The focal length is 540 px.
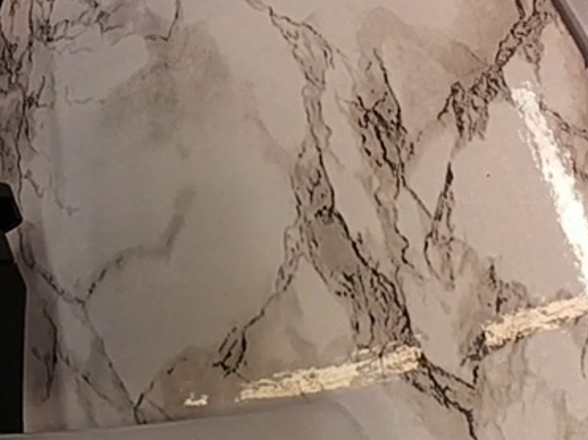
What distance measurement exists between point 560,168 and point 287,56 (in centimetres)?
9.0

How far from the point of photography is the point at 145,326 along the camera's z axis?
6.38 inches

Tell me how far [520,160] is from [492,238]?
0.93 inches

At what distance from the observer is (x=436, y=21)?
157 millimetres

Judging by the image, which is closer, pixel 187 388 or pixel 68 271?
pixel 187 388

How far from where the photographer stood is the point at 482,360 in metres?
0.132

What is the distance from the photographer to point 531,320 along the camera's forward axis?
0.130m

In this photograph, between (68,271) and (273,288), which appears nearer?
(273,288)

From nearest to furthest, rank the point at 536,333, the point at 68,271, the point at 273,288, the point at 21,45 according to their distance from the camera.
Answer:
the point at 536,333 → the point at 273,288 → the point at 68,271 → the point at 21,45

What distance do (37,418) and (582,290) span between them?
0.594 ft

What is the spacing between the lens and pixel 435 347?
0.136 m

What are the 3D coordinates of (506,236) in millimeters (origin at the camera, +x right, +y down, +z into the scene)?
(57, 4, 137)

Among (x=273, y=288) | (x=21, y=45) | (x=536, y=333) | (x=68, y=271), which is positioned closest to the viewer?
(x=536, y=333)

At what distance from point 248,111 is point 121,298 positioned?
0.073 m

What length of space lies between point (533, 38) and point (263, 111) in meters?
0.087

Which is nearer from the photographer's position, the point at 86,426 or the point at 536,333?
the point at 536,333

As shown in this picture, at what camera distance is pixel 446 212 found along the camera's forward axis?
14.3cm

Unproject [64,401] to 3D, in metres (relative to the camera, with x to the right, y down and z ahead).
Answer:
(-0.079, 0.062, 0.165)

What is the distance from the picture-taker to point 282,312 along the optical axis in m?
0.150

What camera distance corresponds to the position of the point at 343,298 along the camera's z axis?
146 mm

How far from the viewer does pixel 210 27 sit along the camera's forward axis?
181mm

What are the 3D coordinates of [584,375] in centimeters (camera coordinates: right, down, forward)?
(7.7, 3.9, 12.3)
